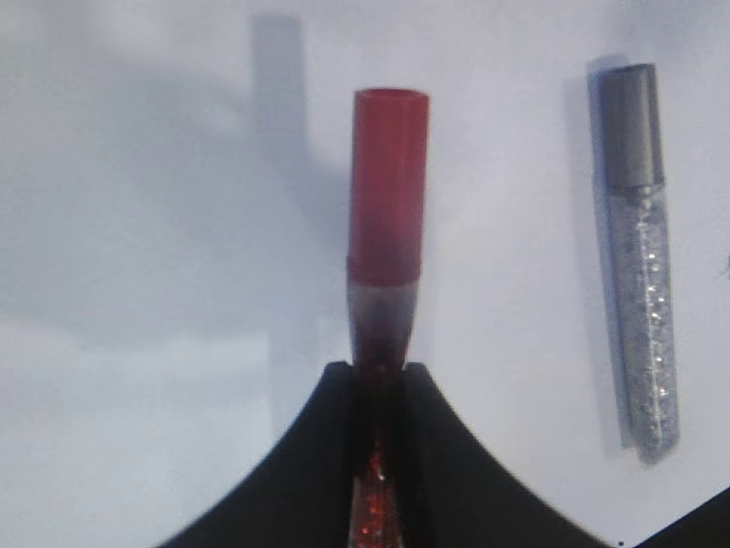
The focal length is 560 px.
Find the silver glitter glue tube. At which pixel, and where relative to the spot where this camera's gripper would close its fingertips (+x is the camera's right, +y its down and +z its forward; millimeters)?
[638,252], offset (74, -32, 37)

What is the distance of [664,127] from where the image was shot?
0.508ft

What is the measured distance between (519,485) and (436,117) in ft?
0.316

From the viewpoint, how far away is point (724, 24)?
0.147m

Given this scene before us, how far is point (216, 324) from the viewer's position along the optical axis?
0.157m

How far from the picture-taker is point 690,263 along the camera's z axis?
0.564 ft

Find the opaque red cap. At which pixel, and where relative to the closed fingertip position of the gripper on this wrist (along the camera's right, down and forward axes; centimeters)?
[388,184], offset (0.2, -4.3, -2.8)

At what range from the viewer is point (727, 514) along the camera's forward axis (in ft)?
0.698

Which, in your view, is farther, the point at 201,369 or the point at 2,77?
the point at 201,369

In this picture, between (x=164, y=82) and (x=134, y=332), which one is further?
(x=134, y=332)

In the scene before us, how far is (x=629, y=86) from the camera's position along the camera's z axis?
141mm

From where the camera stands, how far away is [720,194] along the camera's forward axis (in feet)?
0.541

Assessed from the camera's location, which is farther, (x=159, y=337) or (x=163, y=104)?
(x=159, y=337)

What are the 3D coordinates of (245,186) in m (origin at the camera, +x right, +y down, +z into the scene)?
(-0.031, -0.018, 0.144)

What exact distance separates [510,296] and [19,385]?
0.140 m

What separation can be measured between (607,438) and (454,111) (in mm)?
125

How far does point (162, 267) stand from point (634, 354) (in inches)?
5.51

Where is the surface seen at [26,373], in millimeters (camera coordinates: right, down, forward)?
(-92, 32, 154)

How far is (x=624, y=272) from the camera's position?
16.3 centimetres
